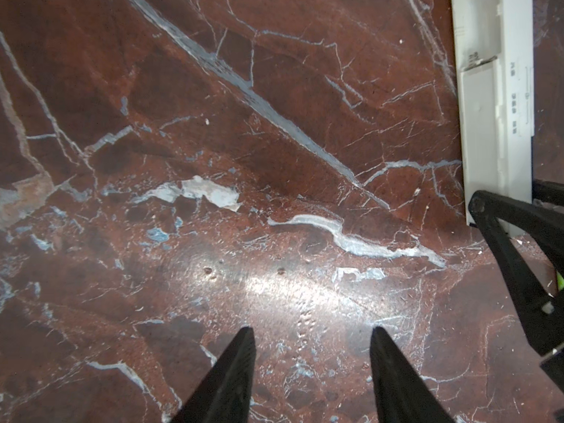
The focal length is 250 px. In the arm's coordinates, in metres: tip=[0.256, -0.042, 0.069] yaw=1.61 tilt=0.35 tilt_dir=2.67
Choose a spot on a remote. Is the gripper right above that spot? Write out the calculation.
Remote: pixel (496, 96)
Going straight down, the gripper lands at: (292, 271)
Offset right in the picture ≈ 0.108 m
Offset up in the picture ≈ 0.095 m
Picture right, in the arm's axes = (cos(yaw), sin(yaw)) = (cos(1.61), sin(1.61)) = (-0.039, 0.999)
Picture up, in the arm's axes = (-sin(yaw), cos(yaw)) = (-0.999, -0.039)
Move = offset right · picture right + offset up · picture up = 0.108 · (-0.039, 0.999) + 0.095 · (-0.999, -0.039) = (-0.099, 0.104) m
Goal = tip + move = (0.256, -0.042) + (-0.099, 0.104) = (0.157, 0.062) m
Length of the move = √((-0.099)² + 0.104²) = 0.144 m
Lined up (within 0.02 m)? 0.144 ≥ 0.02, so no
